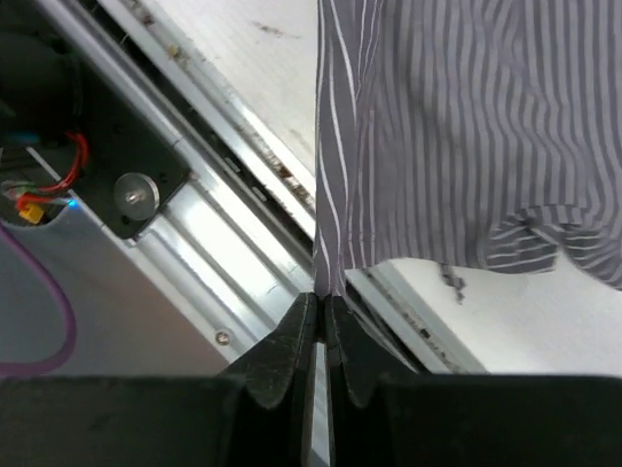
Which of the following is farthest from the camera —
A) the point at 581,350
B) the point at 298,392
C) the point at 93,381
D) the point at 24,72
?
the point at 581,350

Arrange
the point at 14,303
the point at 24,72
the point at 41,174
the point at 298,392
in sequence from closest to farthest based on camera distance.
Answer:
the point at 298,392, the point at 24,72, the point at 41,174, the point at 14,303

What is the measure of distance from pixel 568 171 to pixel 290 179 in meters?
0.148

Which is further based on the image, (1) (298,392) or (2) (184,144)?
(2) (184,144)

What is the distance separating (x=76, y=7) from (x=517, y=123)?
0.855 feet

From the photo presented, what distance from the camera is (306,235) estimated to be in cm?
28.4

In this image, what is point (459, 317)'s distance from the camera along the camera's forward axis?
0.868 ft

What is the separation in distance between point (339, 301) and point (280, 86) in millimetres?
157

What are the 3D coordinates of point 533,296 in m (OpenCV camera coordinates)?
(0.126, 0.036, 0.251)

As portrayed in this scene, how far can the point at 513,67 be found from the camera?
0.213m

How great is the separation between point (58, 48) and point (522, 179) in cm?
26.9

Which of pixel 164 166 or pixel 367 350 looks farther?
pixel 164 166

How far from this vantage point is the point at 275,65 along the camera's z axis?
25.0 cm

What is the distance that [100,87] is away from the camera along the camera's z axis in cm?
27.0

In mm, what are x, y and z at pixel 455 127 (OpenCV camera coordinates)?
(71, -52, 219)

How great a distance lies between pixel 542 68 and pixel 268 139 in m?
0.146

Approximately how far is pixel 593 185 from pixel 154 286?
26.8cm

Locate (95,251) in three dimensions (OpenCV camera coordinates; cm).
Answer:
(-14.7, 1.3, 31.1)

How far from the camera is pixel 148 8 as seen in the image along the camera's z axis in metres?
0.258

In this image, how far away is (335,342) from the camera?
102 mm

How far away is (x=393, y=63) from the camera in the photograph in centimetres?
22.2

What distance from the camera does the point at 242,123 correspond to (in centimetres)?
26.4

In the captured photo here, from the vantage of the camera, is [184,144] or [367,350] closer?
[367,350]
